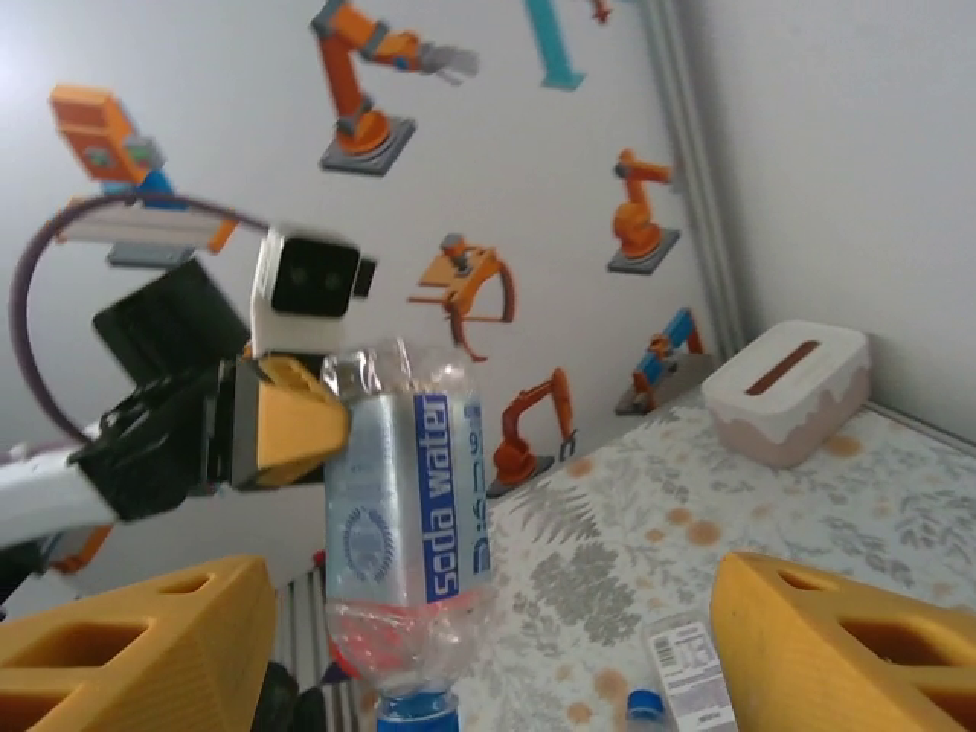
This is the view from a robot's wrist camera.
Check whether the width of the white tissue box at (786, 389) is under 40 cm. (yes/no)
yes

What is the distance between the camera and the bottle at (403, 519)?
22.2 cm

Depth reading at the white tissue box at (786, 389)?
70.4 cm

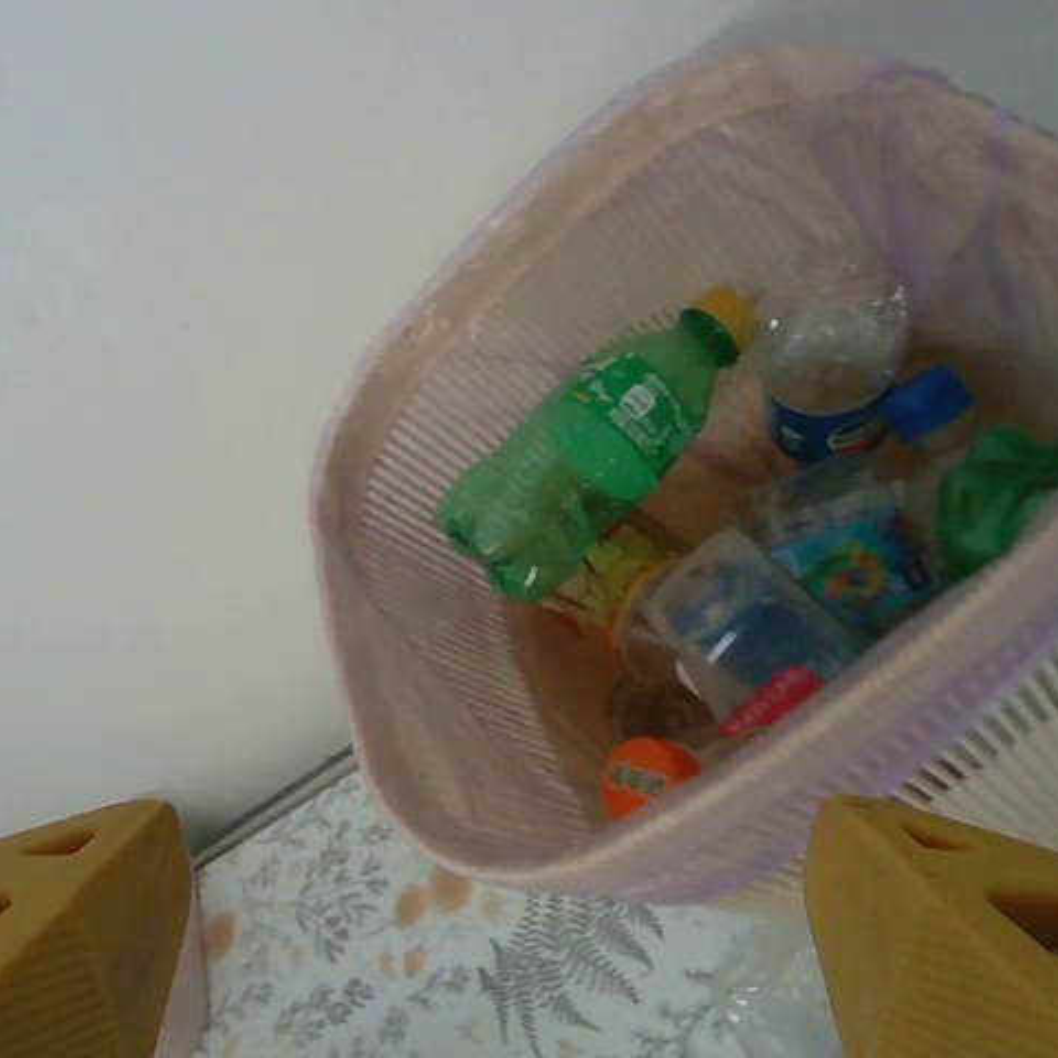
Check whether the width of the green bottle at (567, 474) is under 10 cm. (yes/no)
yes

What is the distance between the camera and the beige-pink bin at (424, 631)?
33.3 cm

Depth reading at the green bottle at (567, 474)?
35.3 cm

